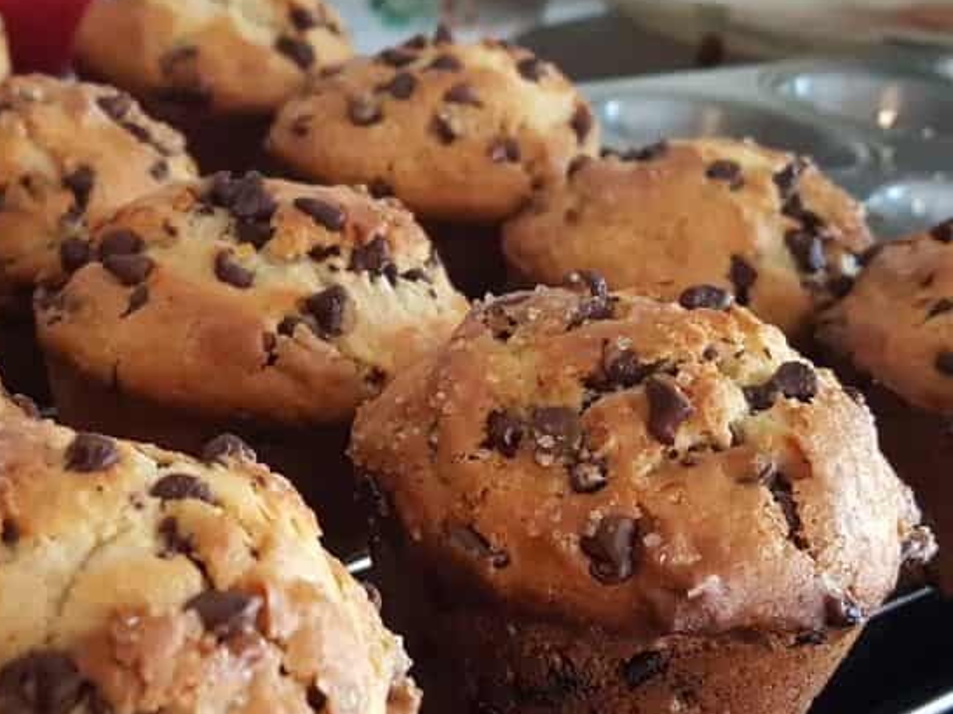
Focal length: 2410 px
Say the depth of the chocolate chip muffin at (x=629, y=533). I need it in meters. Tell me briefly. The chocolate chip muffin at (x=629, y=533) sits about 0.311 meters away.
